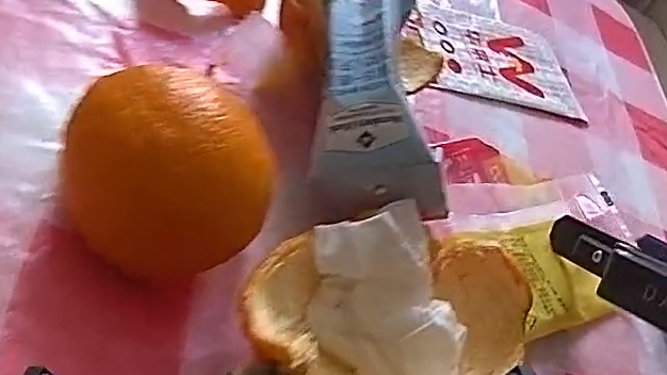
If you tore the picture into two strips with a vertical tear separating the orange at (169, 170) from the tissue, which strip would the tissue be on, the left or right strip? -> Right.
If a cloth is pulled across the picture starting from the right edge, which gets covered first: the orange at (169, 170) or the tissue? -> The tissue.
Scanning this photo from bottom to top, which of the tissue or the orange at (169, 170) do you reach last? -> The orange.
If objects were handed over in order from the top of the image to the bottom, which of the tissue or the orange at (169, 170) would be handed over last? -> The tissue.
